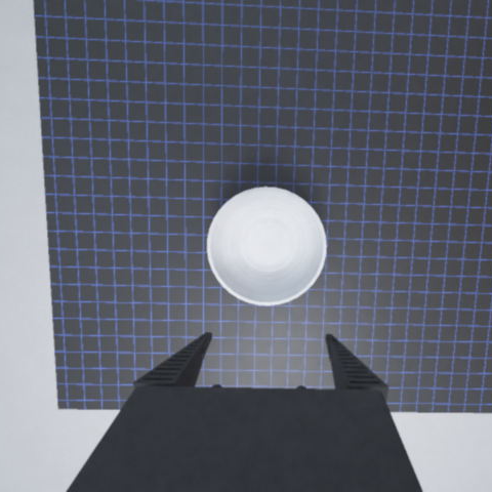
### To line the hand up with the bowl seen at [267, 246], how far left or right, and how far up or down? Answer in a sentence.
Before approaching the bowl seen at [267, 246], the arm must first move 0.5 in left and 0.3 in up.

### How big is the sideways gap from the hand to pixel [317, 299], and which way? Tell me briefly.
Measured left/right from the fingertips, pixel [317, 299] sits 2.0 in right.

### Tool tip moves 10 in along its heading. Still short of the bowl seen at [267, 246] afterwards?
no

